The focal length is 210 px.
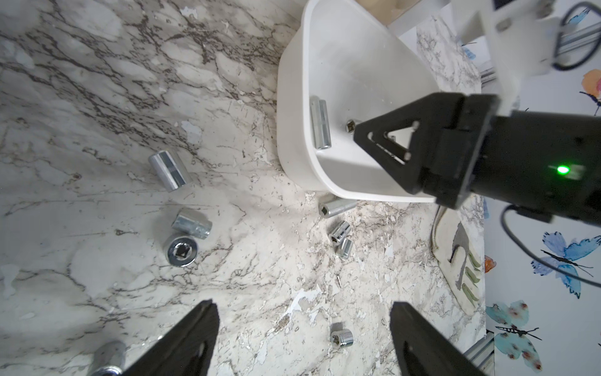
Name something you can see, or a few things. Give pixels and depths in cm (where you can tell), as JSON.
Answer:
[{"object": "slim socket", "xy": [338, 207], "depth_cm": 24.0}, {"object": "desktop", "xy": [81, 97], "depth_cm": 13.0}, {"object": "fat socket", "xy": [170, 170], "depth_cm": 14.2}, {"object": "storage box", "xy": [293, 130]}, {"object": "upright socket", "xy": [181, 251], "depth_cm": 14.6}]

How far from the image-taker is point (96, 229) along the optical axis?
0.430ft

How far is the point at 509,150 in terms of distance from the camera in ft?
0.397

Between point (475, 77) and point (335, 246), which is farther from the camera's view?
point (475, 77)

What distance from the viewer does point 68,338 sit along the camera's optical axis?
12.3 centimetres

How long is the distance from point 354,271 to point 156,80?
27.1cm

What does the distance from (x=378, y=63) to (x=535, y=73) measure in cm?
15.7

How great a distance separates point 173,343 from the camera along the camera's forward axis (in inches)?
2.70

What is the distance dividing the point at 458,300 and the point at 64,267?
614 millimetres

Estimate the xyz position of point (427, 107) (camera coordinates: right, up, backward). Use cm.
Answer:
(8.4, 5.4, -14.3)

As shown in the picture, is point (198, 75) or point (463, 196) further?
point (198, 75)

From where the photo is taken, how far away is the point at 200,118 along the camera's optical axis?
17.0cm

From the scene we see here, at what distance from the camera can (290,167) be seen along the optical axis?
0.621 feet

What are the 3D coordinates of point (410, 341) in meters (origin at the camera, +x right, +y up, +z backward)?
(0.040, -0.052, -0.078)

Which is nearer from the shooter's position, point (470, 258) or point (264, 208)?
point (264, 208)

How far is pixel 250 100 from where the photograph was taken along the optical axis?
0.196 m

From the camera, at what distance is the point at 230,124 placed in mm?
184

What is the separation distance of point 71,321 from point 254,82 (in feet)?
0.674
